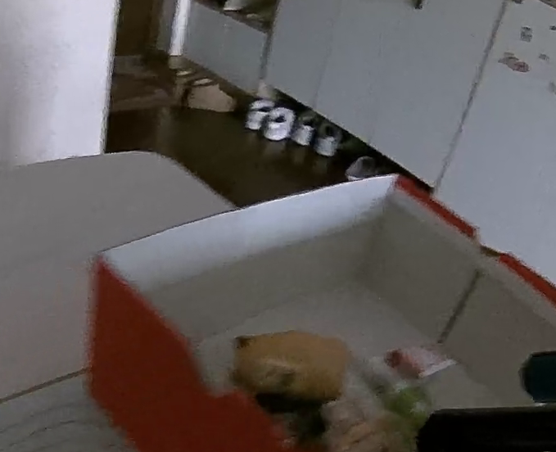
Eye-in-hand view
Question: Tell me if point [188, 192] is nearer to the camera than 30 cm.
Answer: No

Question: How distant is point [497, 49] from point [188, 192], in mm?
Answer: Approx. 1597 mm

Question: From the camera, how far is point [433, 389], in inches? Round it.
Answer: Approx. 18 in

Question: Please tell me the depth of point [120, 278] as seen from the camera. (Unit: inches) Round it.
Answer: Approx. 12 in

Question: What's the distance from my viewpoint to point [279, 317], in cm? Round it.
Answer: Approx. 48 cm

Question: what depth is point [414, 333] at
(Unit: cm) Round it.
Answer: Approx. 51 cm

